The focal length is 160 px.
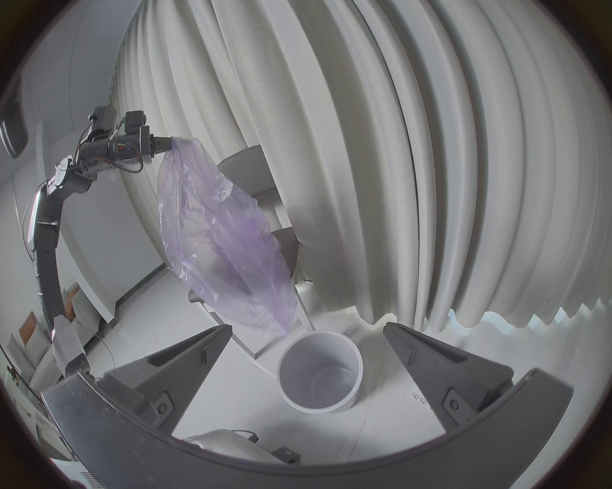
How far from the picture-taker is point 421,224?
1.090 ft

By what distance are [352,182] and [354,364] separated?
51.9 centimetres

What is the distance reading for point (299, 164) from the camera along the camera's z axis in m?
0.456

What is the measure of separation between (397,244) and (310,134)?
15.63 inches

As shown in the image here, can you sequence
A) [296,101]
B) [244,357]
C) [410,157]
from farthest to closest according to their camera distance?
[244,357] > [296,101] > [410,157]

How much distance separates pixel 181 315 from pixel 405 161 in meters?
1.663

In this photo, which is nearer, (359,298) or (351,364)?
(351,364)

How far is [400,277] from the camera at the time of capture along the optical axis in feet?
1.491

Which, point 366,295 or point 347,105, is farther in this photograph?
point 366,295

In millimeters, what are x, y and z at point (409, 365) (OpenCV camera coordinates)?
(53, 61, 63)

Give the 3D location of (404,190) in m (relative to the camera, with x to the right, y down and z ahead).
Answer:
(0.215, -0.120, 0.314)

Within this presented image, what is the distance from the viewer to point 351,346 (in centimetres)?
38.2

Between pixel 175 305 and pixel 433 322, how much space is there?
189.1 cm

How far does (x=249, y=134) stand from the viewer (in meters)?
0.598

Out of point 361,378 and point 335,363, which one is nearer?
point 361,378

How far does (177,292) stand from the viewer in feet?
4.804

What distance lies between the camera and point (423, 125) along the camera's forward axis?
22.4cm

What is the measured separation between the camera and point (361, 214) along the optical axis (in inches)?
16.09

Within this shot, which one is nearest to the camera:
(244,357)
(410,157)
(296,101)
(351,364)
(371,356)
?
(410,157)

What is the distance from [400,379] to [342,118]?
0.786 meters

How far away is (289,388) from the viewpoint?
0.364m

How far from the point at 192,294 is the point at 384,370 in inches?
27.90

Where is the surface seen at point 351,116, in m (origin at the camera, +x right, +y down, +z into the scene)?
(0.105, -0.295, 0.308)
